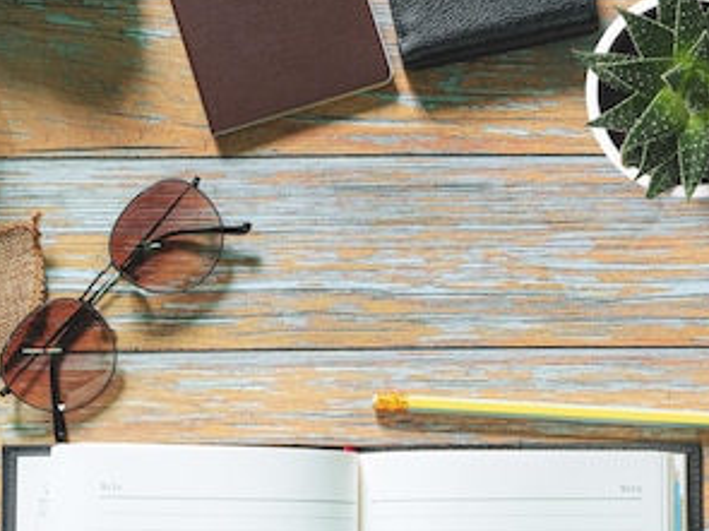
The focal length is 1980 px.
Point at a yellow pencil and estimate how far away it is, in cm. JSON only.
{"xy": [556, 409], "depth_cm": 95.0}
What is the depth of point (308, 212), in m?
0.968
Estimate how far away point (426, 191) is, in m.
0.970
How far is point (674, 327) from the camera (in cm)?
96.7
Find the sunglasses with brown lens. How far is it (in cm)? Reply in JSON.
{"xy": [75, 325], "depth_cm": 95.6}
